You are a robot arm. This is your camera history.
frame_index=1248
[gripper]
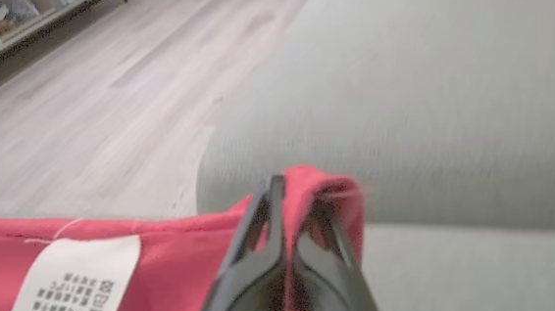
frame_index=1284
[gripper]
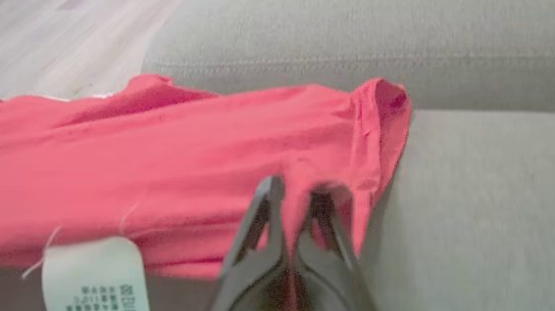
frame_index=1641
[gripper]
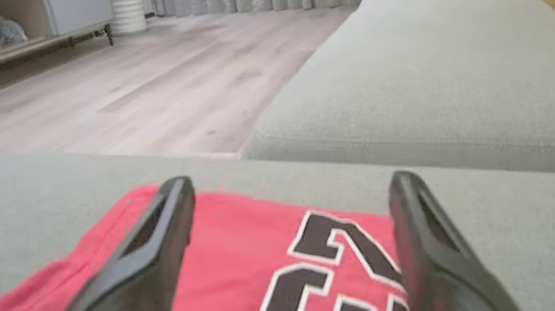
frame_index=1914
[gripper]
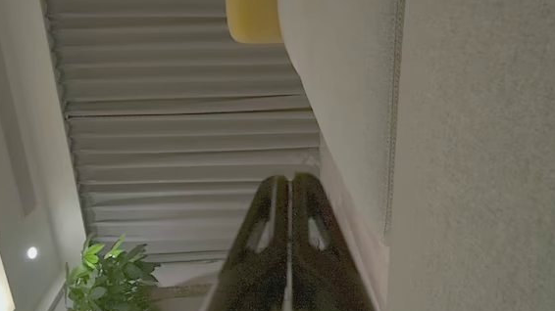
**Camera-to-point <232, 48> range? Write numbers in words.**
Three hundred seventy-two centimetres.

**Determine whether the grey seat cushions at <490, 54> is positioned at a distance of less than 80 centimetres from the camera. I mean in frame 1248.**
Yes.

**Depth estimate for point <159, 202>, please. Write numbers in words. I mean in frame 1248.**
One hundred eleven centimetres.

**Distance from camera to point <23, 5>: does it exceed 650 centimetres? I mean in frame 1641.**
No.

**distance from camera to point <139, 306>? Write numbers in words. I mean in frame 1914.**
Three hundred fifty-four centimetres.

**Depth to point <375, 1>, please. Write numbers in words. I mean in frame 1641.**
One hundred forty-five centimetres.

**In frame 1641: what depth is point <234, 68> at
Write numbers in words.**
Two hundred thirty centimetres.

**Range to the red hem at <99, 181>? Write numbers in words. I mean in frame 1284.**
Twenty-one centimetres.

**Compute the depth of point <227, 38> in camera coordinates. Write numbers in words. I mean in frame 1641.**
Two hundred ninety-five centimetres.

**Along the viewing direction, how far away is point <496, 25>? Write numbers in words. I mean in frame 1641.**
Ninety-five centimetres.

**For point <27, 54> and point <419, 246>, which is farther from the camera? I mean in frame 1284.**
Point <27, 54>.

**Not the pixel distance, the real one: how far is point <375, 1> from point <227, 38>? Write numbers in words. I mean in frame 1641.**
One hundred sixty-three centimetres.

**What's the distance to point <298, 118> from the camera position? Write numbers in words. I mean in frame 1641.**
Sixty-five centimetres.

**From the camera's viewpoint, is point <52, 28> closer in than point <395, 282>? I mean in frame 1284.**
No.

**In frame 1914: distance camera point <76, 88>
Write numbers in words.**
Three hundred seventy-nine centimetres.

